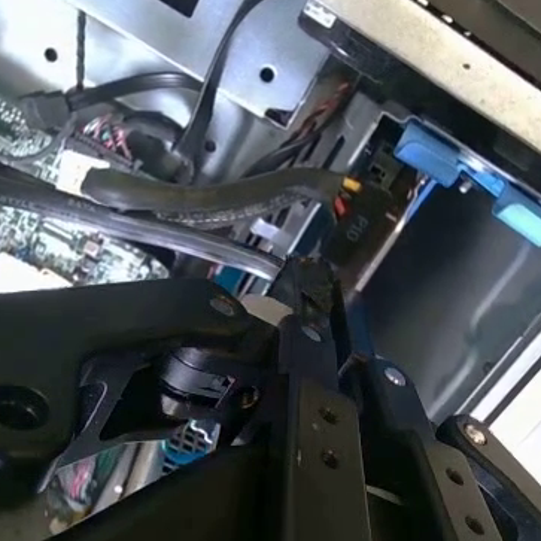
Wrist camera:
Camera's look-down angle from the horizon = 67°
